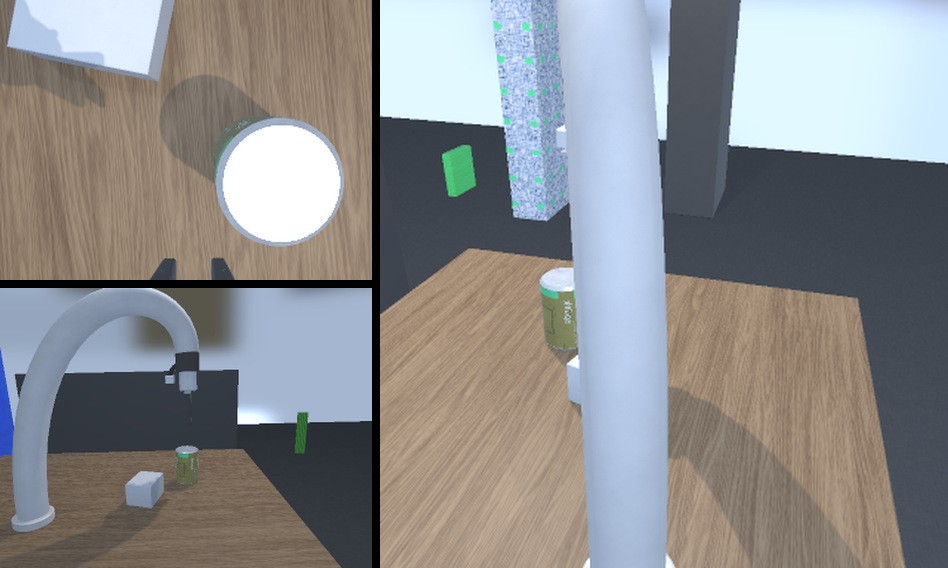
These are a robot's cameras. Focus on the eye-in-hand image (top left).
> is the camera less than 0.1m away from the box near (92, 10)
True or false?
false
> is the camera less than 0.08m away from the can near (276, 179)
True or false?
false
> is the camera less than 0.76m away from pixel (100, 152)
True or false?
true
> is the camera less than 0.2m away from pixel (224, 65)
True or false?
false
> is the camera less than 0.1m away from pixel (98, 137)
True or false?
false
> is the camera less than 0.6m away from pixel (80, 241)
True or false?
true
